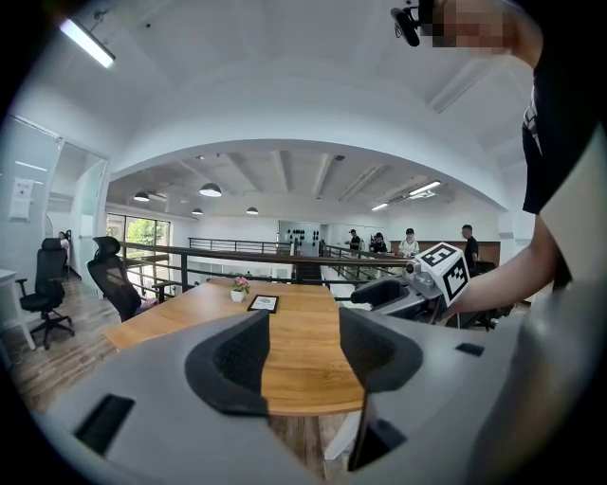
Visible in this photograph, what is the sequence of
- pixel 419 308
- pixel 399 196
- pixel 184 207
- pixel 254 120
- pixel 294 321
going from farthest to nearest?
pixel 184 207 > pixel 399 196 > pixel 254 120 > pixel 294 321 > pixel 419 308

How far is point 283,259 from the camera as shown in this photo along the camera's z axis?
1308 millimetres

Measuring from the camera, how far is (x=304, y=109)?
48.94 inches

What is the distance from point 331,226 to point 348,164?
3.08 m

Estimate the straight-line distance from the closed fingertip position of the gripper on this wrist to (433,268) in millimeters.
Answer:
208

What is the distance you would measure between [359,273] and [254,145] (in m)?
2.86

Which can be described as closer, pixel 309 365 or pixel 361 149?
pixel 309 365

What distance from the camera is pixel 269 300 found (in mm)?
819

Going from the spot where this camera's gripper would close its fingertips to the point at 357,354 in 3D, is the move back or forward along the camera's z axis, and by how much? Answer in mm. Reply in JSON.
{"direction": "back", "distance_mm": 48}

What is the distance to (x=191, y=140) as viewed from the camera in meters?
1.21

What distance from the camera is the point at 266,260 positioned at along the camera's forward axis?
1.30 meters

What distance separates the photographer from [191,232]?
6467 mm

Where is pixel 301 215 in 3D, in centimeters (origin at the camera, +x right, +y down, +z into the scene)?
(-11.0, -115.7, 659.1)

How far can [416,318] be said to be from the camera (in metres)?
0.18

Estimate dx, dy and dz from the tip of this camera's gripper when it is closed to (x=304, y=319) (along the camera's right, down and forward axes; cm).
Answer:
(-0.1, 34.0, 54.3)

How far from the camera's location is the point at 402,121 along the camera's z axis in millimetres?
1295

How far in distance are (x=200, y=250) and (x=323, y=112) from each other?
1976 mm

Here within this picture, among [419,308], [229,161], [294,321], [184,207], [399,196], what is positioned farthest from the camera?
[184,207]

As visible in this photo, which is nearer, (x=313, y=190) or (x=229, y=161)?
(x=229, y=161)

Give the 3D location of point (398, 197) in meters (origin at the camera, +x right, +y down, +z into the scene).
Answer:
(3.411, -1.536, 4.469)

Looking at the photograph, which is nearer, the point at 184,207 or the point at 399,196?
the point at 399,196

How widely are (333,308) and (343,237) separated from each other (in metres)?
6.01

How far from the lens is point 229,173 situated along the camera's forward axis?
15.341ft

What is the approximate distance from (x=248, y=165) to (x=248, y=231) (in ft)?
10.47

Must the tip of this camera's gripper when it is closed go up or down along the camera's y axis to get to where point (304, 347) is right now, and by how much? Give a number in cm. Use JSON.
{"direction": "down", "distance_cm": 34.1}

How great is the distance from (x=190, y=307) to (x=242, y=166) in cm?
492.2

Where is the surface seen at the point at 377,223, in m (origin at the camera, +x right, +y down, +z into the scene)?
(3.610, -0.847, 6.561)
